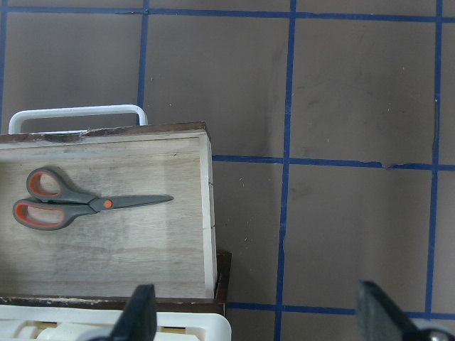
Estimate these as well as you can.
Prompt: What two moves in the plane perpendicular to the gripper's axis would put the TCP in line with the white handle? In millimeters, please. Answer in JSON. Use signs: + is right and up.
Response: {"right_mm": -268, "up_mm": 98}

Prompt: What's the forward offset of the scissors @ [62, 204] from the fingertips along the tool axis? In millimeters, please. Answer in JSON.
Response: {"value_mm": 259}

Prompt: How far in front of the end effector tip, along its axis, is the white handle? In millimeters, please. Answer in JSON.
Response: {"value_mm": 248}

Prompt: Side of the scissors @ [62, 204] with respect to the end effector: left or right? Answer in JSON.
Response: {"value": "left"}

